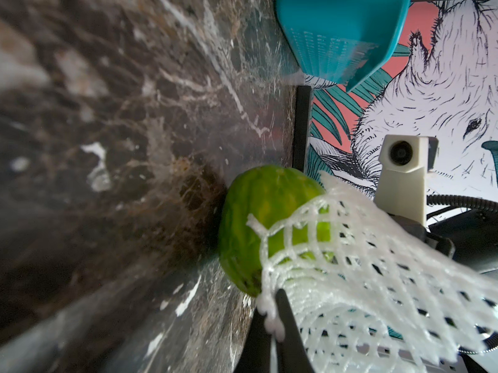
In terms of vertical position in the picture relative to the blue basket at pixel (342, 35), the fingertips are further down.
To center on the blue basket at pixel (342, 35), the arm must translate right.
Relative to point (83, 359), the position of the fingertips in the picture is higher.
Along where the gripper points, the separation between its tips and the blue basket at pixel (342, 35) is 6 inches.
